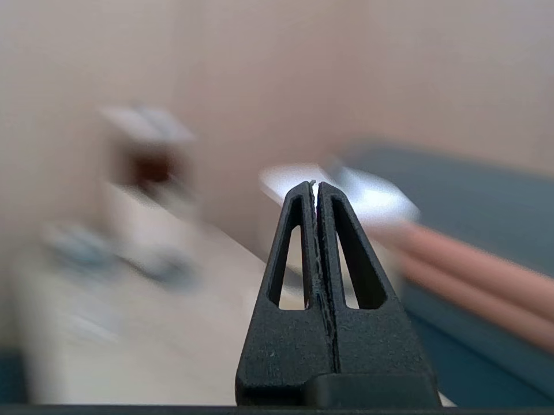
Point 546,45 lies at roughly 41.2 inches from the camera.
In this image, the depth of point 377,93 is roughly 58.1 inches.
Ranking point 167,381 and point 341,25 by depth, the farther comes out as point 341,25.
The scene depth at point 223,68 is 53.1 inches.
When point 168,18 and point 26,51 are compared by distance to the camera, the closer is point 26,51.
